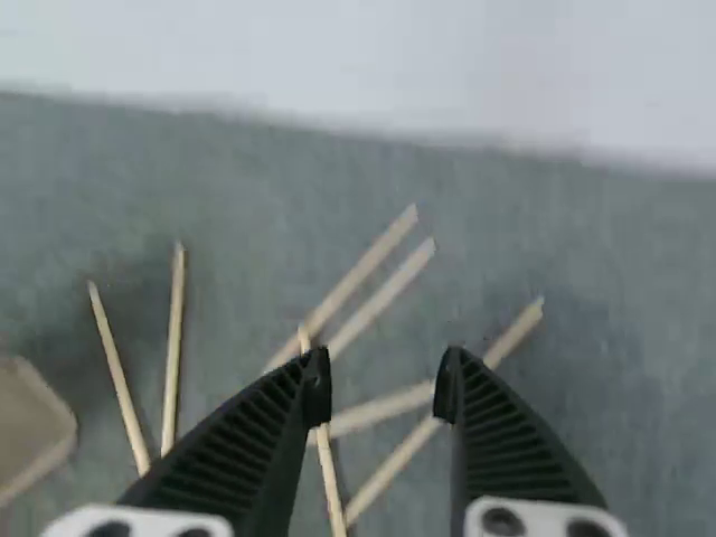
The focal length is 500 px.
Do you think the loose chopsticks at (379, 300) or the point at (232, 149) is closer to the camera? Answer: The loose chopsticks at (379, 300)
Tell me which of the point at (514, 407) and the point at (295, 289) is more distant from the lens. Answer: The point at (295, 289)
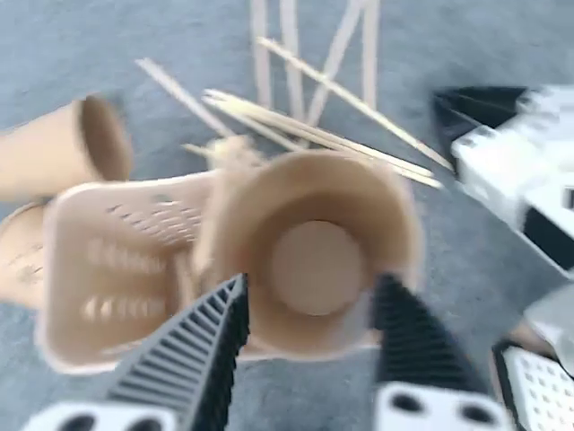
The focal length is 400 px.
Do you think the point at (446, 365) or the point at (142, 87) is closer to the camera? Answer: The point at (446, 365)
Tell me which of the point at (57, 25) and the point at (61, 375) is more distant from the lens. Answer: The point at (57, 25)
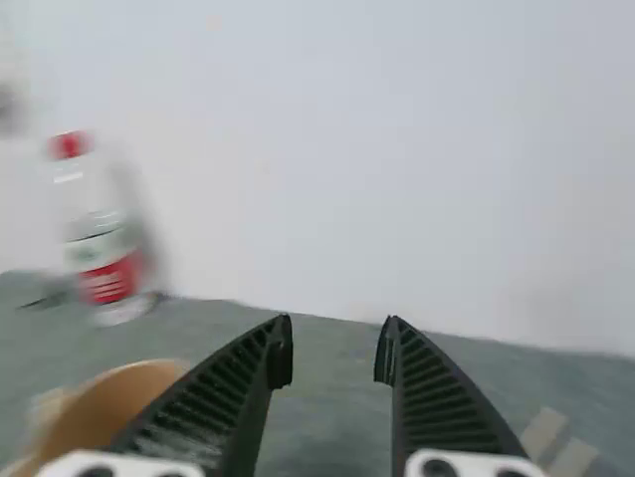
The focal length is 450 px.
Tell me which of the point at (187, 165) and the white wall at (397, 148) is more distant from the lens. Answer: The point at (187, 165)
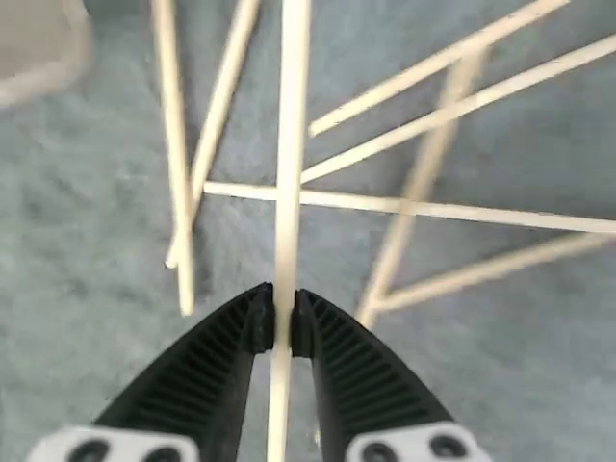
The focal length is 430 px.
Tell me which of the point at (251, 224) and the point at (493, 424) is more distant from the lens. Answer: The point at (493, 424)
